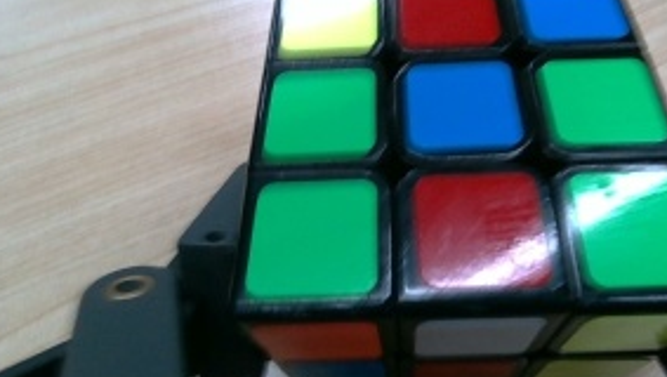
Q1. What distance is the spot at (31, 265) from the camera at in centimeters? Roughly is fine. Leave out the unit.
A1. 13

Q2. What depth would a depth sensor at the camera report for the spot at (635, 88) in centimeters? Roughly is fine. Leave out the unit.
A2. 6

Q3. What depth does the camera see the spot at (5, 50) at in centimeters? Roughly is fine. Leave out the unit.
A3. 18

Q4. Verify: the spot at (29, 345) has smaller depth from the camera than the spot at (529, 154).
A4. No.

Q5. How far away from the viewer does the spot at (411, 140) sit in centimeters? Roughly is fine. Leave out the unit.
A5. 6

